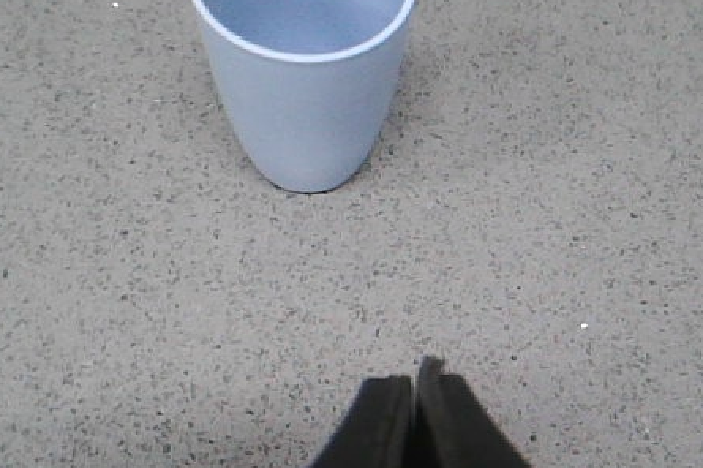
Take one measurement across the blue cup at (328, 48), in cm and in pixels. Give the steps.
Physical size: about 6.8 cm
Edges: (206, 48), (405, 48)
Apparent size = 405 - 206 = 199 px
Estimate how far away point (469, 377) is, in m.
0.32
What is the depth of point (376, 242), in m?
0.34
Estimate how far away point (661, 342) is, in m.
0.33
